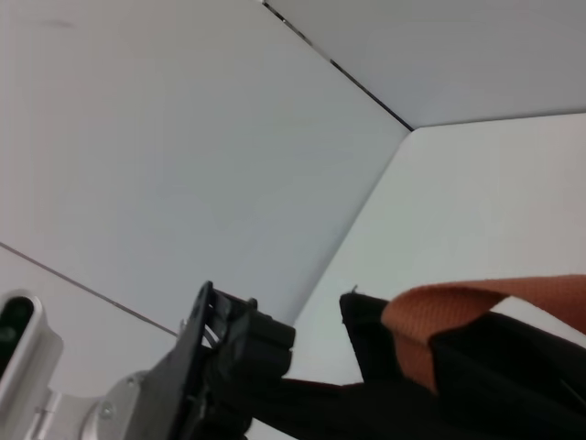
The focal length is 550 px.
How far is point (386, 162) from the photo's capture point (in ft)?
2.56

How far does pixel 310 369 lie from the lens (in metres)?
0.65

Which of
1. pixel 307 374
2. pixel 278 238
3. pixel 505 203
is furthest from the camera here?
pixel 278 238

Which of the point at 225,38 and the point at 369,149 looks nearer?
the point at 225,38

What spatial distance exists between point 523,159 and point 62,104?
1.632 ft

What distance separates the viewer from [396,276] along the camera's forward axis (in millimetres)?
614

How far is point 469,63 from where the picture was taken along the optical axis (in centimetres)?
56.1

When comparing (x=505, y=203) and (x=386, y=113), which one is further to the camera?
(x=386, y=113)

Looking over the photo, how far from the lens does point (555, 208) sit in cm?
48.1

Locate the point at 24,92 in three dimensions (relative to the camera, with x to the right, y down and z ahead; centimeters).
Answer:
(-30.1, -14.1, 61.2)

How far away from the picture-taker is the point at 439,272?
56.0 centimetres

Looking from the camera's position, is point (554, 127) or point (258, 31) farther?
point (258, 31)

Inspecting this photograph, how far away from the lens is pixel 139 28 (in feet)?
2.12

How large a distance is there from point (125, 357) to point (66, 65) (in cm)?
35.1

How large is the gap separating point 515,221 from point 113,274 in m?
0.46

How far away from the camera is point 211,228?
27.93 inches

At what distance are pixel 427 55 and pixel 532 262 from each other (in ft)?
0.82

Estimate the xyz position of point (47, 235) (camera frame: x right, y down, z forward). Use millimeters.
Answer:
(-288, 16, 640)

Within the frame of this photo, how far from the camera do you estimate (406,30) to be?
572 millimetres

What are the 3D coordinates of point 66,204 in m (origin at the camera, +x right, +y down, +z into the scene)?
(-0.268, -0.019, 0.644)

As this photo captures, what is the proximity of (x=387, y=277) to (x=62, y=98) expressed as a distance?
417mm

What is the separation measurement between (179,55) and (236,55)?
0.07 m

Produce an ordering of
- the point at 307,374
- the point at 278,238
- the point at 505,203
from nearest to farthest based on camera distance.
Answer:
the point at 505,203 → the point at 307,374 → the point at 278,238
